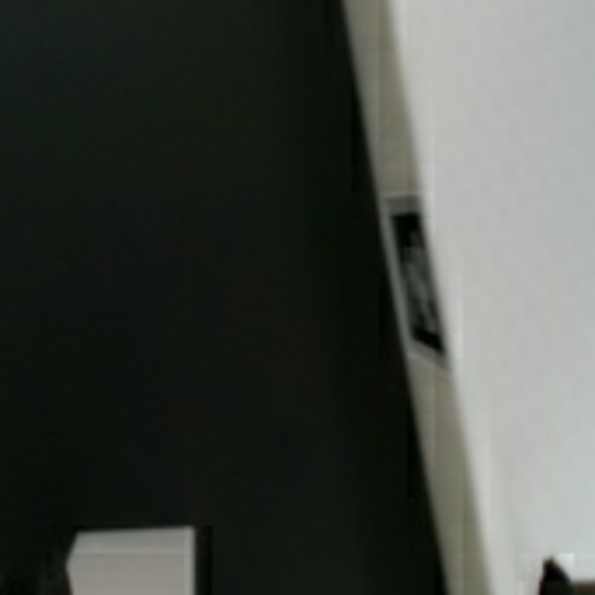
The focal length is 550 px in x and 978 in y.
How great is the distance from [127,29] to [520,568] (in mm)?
141

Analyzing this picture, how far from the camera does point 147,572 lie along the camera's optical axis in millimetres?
130

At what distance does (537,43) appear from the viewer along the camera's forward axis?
16.2cm

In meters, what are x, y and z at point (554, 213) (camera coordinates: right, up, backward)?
(0.074, 0.014, -0.164)

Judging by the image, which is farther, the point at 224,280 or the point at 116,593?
the point at 224,280

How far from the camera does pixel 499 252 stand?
161 millimetres

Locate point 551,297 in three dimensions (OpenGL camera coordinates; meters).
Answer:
(0.074, 0.000, -0.164)

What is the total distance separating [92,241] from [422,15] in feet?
0.317

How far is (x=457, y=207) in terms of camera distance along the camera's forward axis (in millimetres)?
159

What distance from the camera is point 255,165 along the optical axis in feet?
0.489

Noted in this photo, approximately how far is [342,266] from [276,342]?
0.022 metres

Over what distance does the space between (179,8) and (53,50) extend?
0.106 feet

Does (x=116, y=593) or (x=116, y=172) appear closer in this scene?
(x=116, y=593)

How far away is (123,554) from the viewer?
137 mm

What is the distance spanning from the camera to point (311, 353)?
6.03 inches

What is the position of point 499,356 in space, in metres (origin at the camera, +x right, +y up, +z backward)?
(0.058, -0.010, -0.162)

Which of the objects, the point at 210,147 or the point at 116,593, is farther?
the point at 210,147

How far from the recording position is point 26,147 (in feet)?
0.457

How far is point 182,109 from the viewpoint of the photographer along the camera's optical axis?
0.145 metres

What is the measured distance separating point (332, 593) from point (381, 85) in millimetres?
80
